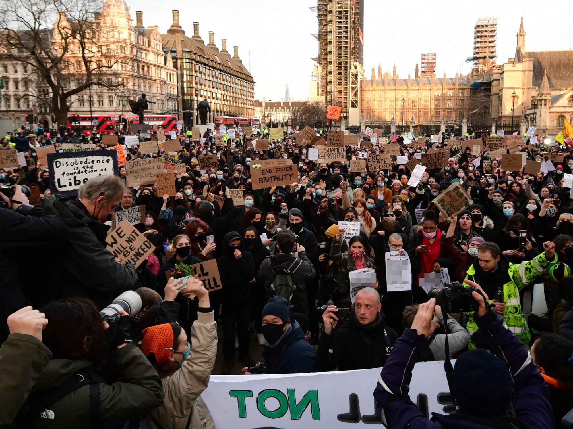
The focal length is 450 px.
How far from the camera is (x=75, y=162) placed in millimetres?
6256

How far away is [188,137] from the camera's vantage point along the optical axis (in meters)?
30.6

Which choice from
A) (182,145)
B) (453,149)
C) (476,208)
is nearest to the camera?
(476,208)

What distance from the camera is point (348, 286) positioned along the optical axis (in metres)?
5.05

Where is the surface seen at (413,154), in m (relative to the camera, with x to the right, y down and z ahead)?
(4.60, -2.19, 15.87)

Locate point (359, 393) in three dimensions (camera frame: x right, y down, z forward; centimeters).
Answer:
(47, 112, 294)

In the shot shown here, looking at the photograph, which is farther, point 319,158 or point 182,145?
point 182,145

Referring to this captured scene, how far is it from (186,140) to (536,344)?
26.1 metres

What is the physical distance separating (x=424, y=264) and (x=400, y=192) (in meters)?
3.79

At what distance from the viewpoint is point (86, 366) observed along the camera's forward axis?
183cm

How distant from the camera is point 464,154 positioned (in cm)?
1528

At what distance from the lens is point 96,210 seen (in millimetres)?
2639

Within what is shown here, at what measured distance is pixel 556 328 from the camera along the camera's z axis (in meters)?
3.39

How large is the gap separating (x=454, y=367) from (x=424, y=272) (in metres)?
3.59

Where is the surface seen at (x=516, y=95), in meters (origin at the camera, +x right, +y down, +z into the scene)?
(35.98, -18.70, 67.26)

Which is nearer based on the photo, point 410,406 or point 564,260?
point 410,406

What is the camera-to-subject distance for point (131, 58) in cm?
3900

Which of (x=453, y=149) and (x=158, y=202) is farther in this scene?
(x=453, y=149)

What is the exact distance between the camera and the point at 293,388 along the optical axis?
2.98 m

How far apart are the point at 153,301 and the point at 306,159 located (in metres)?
13.6

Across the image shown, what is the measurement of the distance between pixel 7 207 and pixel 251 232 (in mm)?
2906

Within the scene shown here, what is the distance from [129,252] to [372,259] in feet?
9.11

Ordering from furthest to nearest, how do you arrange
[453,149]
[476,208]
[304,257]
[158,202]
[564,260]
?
[453,149] → [158,202] → [476,208] → [304,257] → [564,260]
